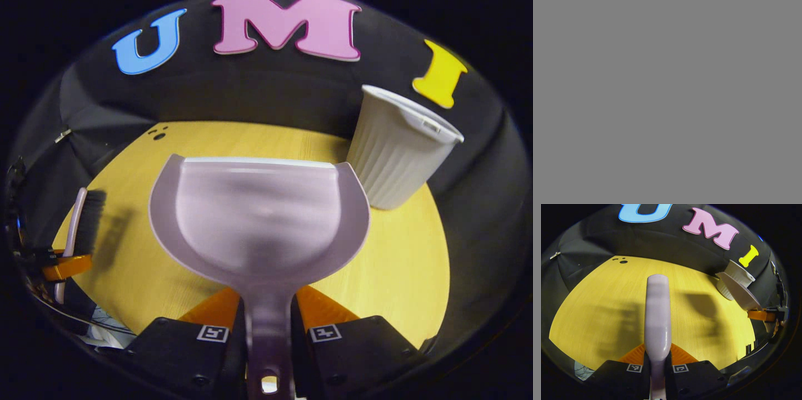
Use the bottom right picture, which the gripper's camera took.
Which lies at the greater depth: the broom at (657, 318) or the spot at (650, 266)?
The spot at (650, 266).

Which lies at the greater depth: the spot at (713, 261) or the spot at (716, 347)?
The spot at (713, 261).

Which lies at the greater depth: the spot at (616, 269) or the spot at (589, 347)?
The spot at (616, 269).

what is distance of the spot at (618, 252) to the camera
43.4 centimeters.

